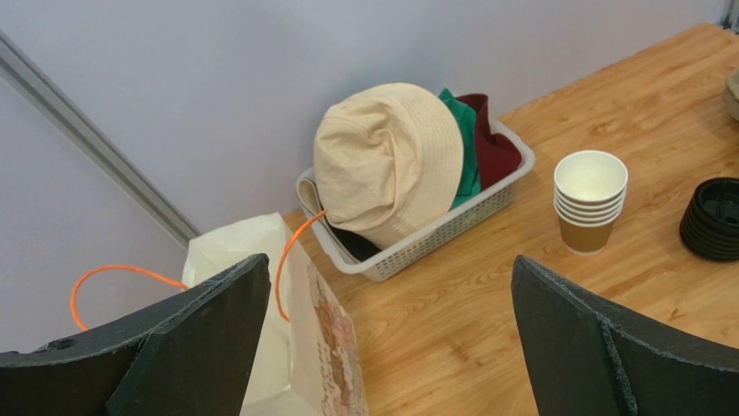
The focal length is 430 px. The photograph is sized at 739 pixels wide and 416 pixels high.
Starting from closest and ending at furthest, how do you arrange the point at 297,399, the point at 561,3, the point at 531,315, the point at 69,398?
the point at 69,398, the point at 531,315, the point at 297,399, the point at 561,3

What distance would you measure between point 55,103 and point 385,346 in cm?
58.2

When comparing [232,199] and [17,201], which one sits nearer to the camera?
[17,201]

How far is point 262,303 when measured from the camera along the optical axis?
14.3 cm

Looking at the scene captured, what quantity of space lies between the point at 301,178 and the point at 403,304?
0.262 metres

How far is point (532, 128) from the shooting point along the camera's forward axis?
32.99 inches

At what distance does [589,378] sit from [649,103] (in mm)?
876

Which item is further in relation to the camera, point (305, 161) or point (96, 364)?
point (305, 161)

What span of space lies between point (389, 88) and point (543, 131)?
343 millimetres

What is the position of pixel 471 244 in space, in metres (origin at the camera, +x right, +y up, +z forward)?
(0.169, -0.060, 0.711)

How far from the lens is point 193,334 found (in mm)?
93

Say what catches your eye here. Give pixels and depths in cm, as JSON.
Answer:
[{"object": "paper bag", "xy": [295, 360], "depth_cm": 37.2}]

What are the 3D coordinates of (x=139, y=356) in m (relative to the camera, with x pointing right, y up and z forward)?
(-0.039, -0.025, 0.074)

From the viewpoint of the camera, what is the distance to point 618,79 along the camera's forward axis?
0.849 metres

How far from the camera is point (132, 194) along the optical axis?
2.416ft

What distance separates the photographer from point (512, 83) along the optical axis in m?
0.849

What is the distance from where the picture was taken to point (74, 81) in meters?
0.626

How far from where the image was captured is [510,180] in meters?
0.635
